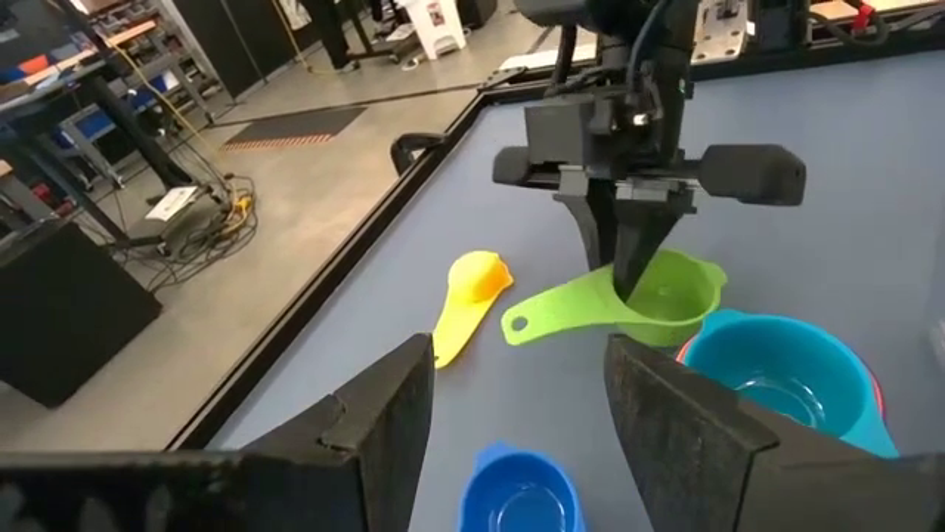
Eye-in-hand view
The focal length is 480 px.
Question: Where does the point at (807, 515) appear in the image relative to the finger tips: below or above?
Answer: The point at (807, 515) appears below the finger tips in the image.

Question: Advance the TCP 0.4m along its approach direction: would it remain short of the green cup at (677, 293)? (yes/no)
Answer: No.

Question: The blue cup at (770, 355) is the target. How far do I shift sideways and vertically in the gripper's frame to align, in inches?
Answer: Move the gripper 5.2in right and 2.4in down.

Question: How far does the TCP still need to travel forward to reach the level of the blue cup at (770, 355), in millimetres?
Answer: Roughly 105mm.

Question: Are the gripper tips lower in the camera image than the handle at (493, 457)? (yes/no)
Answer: No.

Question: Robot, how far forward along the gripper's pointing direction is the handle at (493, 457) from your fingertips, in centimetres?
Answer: I'd say 10.7cm.

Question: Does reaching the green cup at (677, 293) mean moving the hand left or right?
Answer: Right, I think.

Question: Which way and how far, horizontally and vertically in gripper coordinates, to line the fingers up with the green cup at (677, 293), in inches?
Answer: The gripper should go 4.7in right and 2.5in down.

